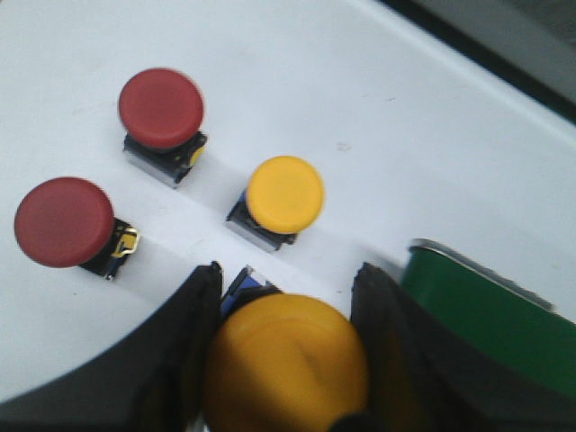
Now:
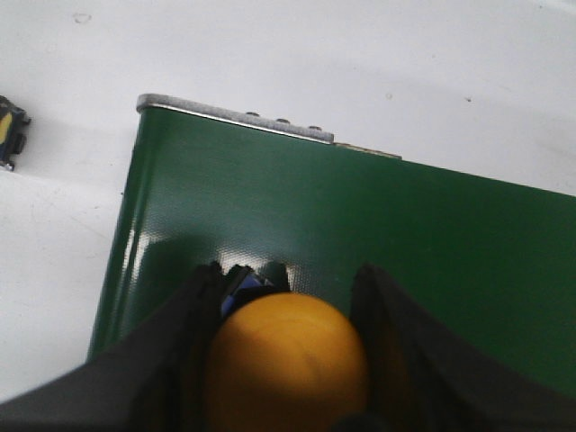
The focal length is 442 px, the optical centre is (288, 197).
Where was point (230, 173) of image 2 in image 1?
[474, 316]
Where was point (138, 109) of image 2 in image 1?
[411, 248]
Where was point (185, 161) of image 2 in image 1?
[444, 298]
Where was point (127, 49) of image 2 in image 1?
[364, 180]
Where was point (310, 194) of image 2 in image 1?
[530, 350]
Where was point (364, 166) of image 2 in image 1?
[572, 338]
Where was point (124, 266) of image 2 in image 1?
hidden
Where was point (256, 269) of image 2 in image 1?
hidden
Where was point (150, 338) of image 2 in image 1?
on the gripper
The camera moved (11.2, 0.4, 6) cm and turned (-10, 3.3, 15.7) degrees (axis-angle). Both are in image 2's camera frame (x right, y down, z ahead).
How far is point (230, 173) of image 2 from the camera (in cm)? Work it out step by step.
In image 1: (474, 316)
Lens distortion: small
Corrected for the turn = (474, 316) rotated by (10, -3.3, -15.7) degrees = (455, 187)
Parallax in x = 455 − 230 = 225 px
Pixels from centre = 455 − 288 = 167 px
Depth = (focal length × move right − pixels from centre × move ahead) / parallax = (442 × 11.2 − 167 × 6) / 225 = (4950.4 − 1002) / 225 = 3948.4 / 225 = 17.5 cm
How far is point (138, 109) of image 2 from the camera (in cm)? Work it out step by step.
In image 1: (411, 248)
Lens distortion: small
Corrected for the turn = (411, 248) rotated by (10, -3.3, -15.7) degrees = (383, 140)
Parallax in x = 383 − 138 = 245 px
Pixels from centre = 383 − 288 = 95 px
Depth = (focal length × move right − pixels from centre × move ahead) / parallax = (442 × 11.2 − 95 × 6) / 245 = (4950.4 − 570) / 245 = 4380.4 / 245 = 17.9 cm
